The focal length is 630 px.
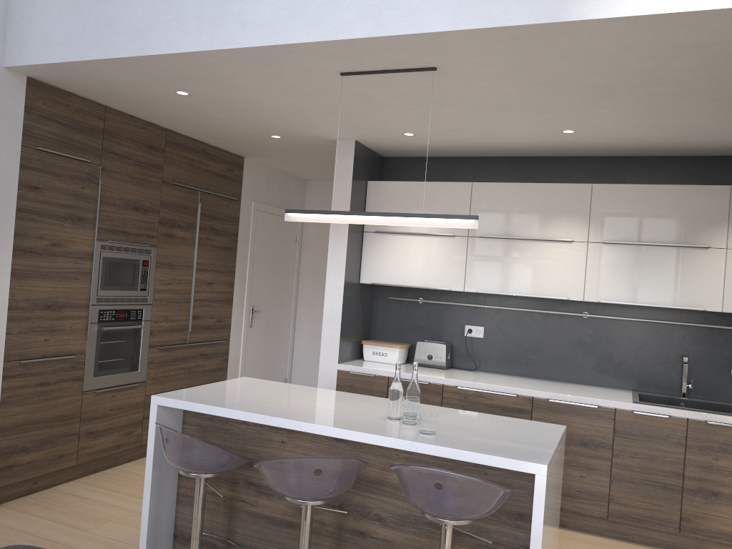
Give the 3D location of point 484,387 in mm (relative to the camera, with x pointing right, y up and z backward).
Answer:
(789, -751, -4229)

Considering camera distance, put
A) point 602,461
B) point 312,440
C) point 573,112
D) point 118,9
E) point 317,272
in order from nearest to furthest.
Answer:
point 312,440, point 118,9, point 573,112, point 602,461, point 317,272

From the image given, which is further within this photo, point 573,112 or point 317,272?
point 317,272

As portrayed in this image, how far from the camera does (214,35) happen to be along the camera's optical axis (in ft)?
9.76

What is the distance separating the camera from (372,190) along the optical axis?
16.0ft

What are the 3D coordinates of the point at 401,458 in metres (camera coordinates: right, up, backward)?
(0.15, -0.80, -2.76)

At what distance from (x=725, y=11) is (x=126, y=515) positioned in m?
3.83

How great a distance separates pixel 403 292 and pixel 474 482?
294 cm

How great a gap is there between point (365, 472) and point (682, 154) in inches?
123

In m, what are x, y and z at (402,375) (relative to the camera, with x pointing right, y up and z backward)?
(0.25, -0.71, -4.45)

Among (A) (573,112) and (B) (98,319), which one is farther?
(B) (98,319)

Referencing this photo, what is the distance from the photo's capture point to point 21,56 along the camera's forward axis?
3.46 m

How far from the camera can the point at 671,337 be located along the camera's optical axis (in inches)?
171

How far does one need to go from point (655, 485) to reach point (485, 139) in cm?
244

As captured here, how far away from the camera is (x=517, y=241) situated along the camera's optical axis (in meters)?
4.46

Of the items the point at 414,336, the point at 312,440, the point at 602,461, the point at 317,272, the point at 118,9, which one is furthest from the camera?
the point at 317,272

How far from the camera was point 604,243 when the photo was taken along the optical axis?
4.24m

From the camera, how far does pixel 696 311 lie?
430cm

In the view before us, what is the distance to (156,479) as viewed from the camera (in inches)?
120

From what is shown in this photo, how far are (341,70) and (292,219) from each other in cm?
78

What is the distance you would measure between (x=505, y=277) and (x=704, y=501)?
182 centimetres

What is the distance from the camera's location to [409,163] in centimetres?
512

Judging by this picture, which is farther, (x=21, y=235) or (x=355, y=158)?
(x=355, y=158)
